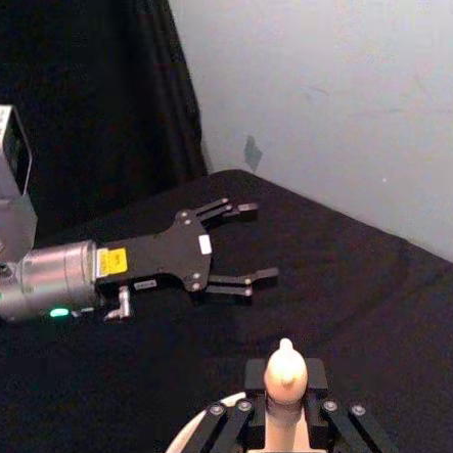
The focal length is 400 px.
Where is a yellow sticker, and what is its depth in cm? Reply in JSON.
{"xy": [111, 262], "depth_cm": 33.5}
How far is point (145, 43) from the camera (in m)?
0.823
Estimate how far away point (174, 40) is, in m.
0.841
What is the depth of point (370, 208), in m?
0.578
